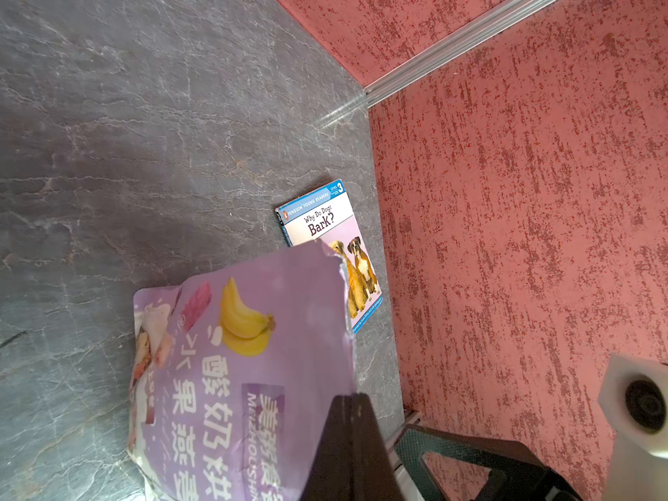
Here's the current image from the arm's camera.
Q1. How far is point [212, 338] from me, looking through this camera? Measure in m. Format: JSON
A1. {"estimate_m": 0.142}

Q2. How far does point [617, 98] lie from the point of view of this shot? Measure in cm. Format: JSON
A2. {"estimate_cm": 43.8}

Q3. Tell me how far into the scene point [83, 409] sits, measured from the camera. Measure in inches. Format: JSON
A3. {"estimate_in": 8.5}

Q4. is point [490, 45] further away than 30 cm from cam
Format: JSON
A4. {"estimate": true}

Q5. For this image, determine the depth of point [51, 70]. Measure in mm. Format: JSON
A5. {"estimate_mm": 235}

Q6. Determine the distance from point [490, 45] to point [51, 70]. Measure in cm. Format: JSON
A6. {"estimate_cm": 69.6}

